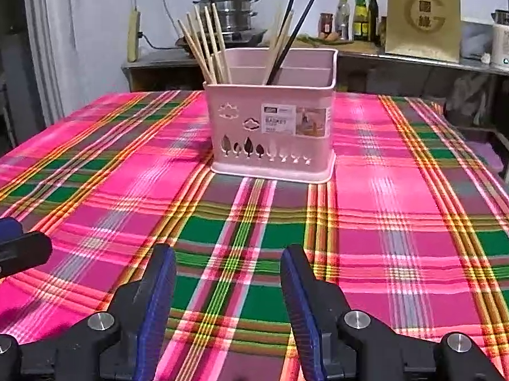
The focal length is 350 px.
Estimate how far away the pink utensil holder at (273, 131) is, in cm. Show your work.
True size ~ 13.9 cm
Opposite edges: (208, 114), (331, 116)
Size in the image = sqrt((331 - 208)**2 + (116 - 114)**2) = 123 px
Distance from the camera = focal length * true size / size in the image = 350 * 13.9 / 123 = 39.6 cm
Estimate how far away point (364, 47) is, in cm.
125.8
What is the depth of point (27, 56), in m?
1.61
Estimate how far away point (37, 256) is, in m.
0.16
